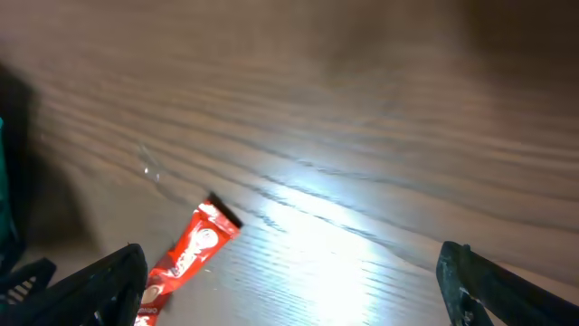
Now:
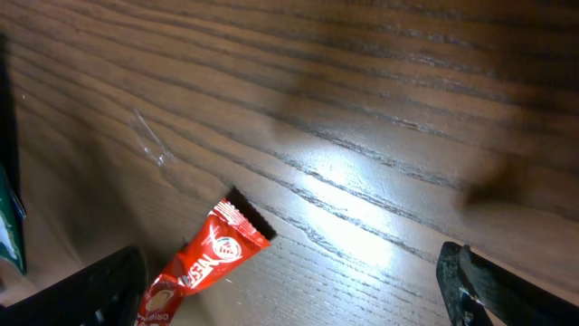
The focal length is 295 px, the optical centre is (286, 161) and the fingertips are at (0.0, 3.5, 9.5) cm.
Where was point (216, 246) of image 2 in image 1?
[199, 237]
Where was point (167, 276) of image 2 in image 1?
[159, 270]
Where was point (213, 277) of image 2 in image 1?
[196, 264]
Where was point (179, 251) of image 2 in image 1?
[168, 247]
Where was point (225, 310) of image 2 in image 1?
[203, 297]
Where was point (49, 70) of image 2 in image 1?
[73, 117]
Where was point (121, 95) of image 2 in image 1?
[130, 133]
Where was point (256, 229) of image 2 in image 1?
[228, 221]
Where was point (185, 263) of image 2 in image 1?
[173, 257]
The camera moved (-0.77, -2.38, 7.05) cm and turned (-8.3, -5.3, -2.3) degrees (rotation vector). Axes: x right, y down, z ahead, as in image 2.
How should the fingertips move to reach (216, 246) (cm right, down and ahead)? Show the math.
Match in image 1: (199, 237)
Lens distortion: small
Without the rotation = (199, 237) rotated by (8.3, 5.3, 2.3) degrees = (228, 189)
Disparity in y = 189 − 246 = -57 px
Pixels from centre = 189 − 161 = 28 px
Depth = (focal length × move down − pixels from centre × move ahead) ÷ disparity = (295 × (-2.38) − 28 × 7.05) ÷ (-57) = (-702.1 − 197.4) ÷ (-57) = -899.5 ÷ (-57) = 15.8 cm
Right of the camera = (x − centre x) × depth ÷ focal length = (216 − 286) × 15.8 ÷ 295 = -3.7 cm
Down from the camera = (y − centre y) × depth ÷ focal length = (246 − 161) × 15.8 ÷ 295 = 4.6 cm
Offset = (right, down, depth) − fingertips = (-3.7, 4.6, 15.8) − (0.0, 3.5, 9.5) = (-3.7, 1.1, 6.3) cm
Between the fingers? no
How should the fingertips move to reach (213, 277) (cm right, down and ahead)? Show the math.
Match in image 1: (196, 264)
Lens distortion: small
Without the rotation = (196, 264) rotated by (8.3, 5.3, 2.3) degrees = (225, 213)
Disparity in y = 213 − 277 = -64 px
Pixels from centre = 213 − 161 = 52 px
Depth = (focal length × move down − pixels from centre × move ahead) ÷ disparity = (295 × (-2.38) − 52 × 7.05) ÷ (-64) = (-702.1 − 366.6) ÷ (-64) = -1068.7 ÷ (-64) = 16.7 cm
Right of the camera = (x − centre x) × depth ÷ focal length = (213 − 286) × 16.7 ÷ 295 = -4.1 cm
Down from the camera = (y − centre y) × depth ÷ focal length = (277 − 161) × 16.7 ÷ 295 = 6.6 cm
Offset = (right, down, depth) − fingertips = (-4.1, 6.6, 16.7) − (0.0, 3.5, 9.5) = (-4.1, 3.1, 7.2) cm
Between the fingers? no
